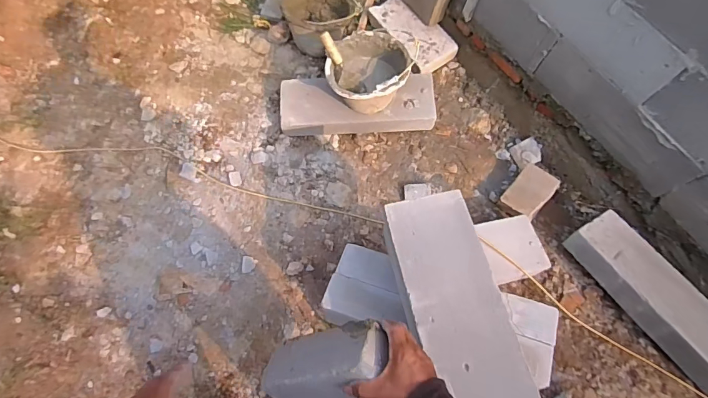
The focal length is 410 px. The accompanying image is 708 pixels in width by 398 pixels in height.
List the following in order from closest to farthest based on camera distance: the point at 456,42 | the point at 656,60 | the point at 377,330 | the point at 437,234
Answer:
the point at 377,330
the point at 437,234
the point at 656,60
the point at 456,42

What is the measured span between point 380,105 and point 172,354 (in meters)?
1.099

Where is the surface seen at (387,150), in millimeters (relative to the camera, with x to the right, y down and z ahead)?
(131, -190, 1599)

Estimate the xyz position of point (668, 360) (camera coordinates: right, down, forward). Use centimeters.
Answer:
(96.7, 49.9, 125.3)

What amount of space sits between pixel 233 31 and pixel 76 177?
0.890 m

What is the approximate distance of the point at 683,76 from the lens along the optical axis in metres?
1.092

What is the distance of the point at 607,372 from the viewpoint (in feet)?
4.090

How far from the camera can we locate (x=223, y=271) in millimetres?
1393

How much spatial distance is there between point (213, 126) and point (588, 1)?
4.445 feet

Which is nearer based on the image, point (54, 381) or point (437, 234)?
point (437, 234)

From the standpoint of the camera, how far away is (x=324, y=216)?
1.486 meters

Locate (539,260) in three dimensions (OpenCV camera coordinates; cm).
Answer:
(62.2, 20.6, 136.4)

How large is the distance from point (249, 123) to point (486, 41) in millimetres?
982

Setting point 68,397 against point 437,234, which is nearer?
point 437,234

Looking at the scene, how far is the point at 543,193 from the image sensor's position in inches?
57.42

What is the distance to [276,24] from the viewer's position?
1.778 metres

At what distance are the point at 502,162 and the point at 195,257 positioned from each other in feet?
3.935

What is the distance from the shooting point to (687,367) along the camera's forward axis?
1.223 metres

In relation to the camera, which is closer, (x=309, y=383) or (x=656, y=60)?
(x=309, y=383)

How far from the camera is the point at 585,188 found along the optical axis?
151.6cm

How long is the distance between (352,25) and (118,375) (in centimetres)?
158.5

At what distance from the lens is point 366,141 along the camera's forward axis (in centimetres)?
160.6

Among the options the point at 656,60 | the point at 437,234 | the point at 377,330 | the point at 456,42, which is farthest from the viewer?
the point at 456,42
